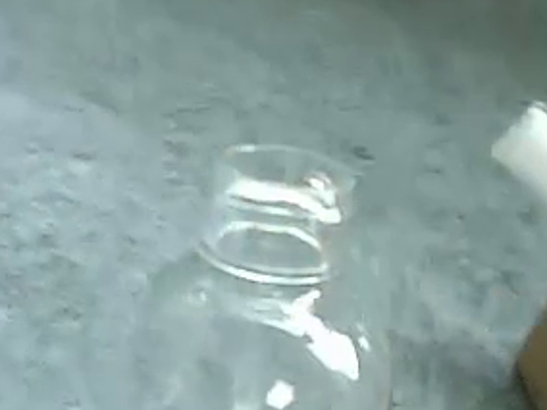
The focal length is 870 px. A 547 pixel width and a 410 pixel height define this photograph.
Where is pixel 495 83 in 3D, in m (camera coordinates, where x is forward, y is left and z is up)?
(0.354, -0.087, 0.047)

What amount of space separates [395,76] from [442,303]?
0.364 ft

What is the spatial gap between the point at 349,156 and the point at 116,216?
0.287 feet

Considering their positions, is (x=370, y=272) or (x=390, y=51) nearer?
(x=370, y=272)

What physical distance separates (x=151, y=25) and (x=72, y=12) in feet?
0.096

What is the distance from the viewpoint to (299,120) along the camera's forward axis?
0.311 meters

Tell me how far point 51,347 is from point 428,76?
193 millimetres

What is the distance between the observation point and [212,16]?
0.345m

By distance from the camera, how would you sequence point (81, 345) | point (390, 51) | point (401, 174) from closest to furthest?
point (81, 345), point (401, 174), point (390, 51)

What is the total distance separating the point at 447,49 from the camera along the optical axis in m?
0.364

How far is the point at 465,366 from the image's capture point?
25.0 centimetres

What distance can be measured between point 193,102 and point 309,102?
0.141 feet

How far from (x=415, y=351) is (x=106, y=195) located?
0.103 metres

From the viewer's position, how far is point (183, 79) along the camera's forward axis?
0.313 metres

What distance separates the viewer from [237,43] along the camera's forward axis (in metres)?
0.336

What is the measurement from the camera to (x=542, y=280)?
0.928 feet

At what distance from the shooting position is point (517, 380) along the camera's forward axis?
0.822 feet

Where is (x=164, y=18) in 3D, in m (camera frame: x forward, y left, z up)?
(0.337, 0.041, 0.070)

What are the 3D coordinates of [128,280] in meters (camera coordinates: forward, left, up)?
(0.244, 0.041, -0.021)

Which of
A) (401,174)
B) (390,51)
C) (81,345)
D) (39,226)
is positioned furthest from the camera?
(390,51)

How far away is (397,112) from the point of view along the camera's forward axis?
32.8 cm

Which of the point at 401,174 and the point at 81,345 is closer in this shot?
the point at 81,345
